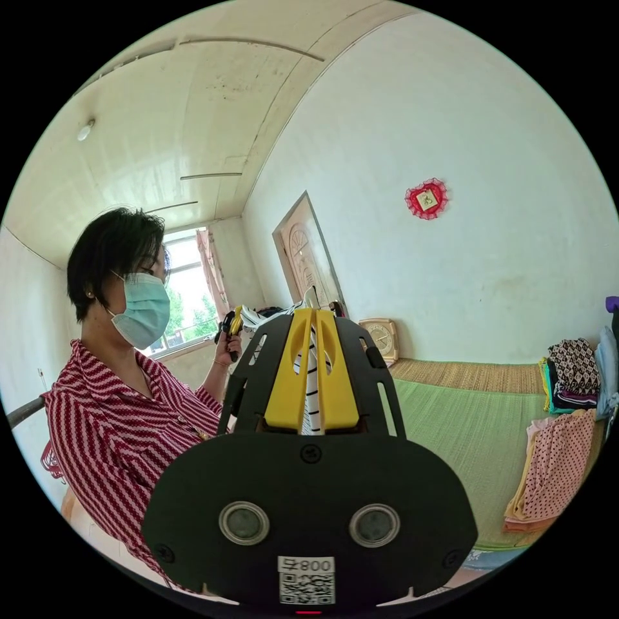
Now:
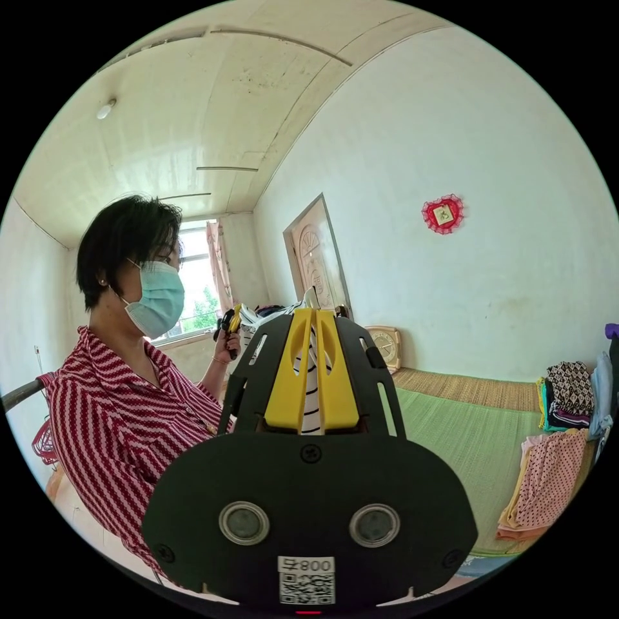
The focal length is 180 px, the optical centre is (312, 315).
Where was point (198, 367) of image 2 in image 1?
[199, 374]
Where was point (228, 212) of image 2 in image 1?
[217, 219]
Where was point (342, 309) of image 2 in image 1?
[336, 304]
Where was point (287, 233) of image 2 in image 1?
[277, 233]
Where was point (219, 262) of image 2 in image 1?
[212, 269]
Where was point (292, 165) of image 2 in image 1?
[275, 166]
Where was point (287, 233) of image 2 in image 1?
[277, 234]
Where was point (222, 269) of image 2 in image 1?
[215, 275]
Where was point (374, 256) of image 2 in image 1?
[362, 248]
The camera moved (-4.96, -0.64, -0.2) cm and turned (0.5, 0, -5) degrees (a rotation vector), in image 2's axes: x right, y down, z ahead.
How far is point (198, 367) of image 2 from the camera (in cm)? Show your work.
Same point in image 1: (199, 374)
Lens distortion: too large to triangulate
Depth by eye: about 252.4 cm
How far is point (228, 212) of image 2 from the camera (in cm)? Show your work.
Same point in image 1: (217, 219)
Lens distortion: too large to triangulate
Depth by eye: about 278.6 cm
